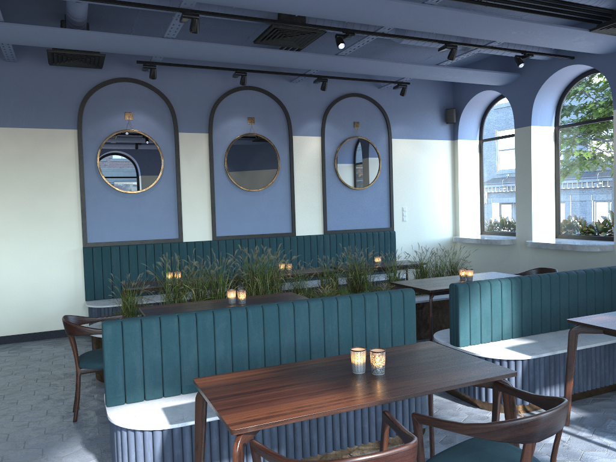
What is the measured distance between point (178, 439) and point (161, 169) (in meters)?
5.04

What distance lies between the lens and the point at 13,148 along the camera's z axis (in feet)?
21.7

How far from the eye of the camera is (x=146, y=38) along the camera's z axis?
5750 millimetres

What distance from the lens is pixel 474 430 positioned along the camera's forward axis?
6.78ft

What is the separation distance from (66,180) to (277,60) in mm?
3117

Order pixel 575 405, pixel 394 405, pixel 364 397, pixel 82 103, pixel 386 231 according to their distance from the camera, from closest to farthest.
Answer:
pixel 364 397 < pixel 394 405 < pixel 575 405 < pixel 82 103 < pixel 386 231

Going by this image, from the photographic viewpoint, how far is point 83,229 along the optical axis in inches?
274

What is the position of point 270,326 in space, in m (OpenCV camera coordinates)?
(-0.25, 0.63, 3.53)

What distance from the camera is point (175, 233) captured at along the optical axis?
747cm

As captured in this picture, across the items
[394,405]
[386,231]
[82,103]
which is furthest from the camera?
[386,231]

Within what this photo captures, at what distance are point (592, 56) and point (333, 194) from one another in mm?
3982

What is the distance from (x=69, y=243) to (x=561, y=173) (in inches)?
277

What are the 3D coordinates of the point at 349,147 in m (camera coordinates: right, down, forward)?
(0.67, -1.33, 8.54)

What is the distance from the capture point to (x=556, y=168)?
8.03 metres

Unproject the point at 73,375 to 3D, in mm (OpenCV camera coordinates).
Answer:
(-2315, 1426, 5257)

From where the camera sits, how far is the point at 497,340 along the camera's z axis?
14.2ft

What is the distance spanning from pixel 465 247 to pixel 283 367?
23.2 feet

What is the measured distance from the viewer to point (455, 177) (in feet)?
30.8

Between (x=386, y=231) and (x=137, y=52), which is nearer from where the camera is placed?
(x=137, y=52)

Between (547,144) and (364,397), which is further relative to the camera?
(547,144)

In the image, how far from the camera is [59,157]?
6839mm

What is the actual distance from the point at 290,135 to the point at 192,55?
2.27 meters
